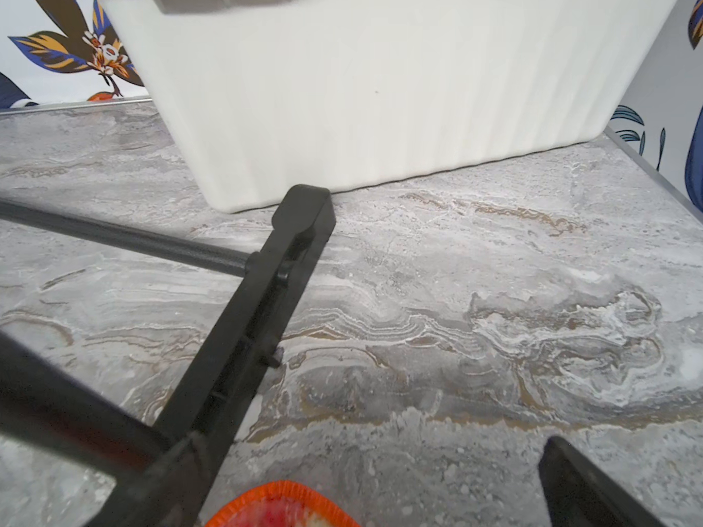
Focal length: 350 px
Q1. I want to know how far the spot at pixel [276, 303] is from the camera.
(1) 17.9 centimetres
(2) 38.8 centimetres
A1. (1) 17.9 centimetres

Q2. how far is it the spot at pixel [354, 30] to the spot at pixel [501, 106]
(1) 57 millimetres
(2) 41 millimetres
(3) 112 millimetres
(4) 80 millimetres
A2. (3) 112 millimetres

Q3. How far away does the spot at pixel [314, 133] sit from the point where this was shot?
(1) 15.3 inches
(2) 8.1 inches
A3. (2) 8.1 inches

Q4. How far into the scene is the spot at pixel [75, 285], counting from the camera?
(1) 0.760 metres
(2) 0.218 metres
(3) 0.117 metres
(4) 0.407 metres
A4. (2) 0.218 metres

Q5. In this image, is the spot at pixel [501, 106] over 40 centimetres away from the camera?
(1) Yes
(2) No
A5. (2) No

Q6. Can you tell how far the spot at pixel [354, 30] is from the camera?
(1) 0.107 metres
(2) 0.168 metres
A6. (2) 0.168 metres

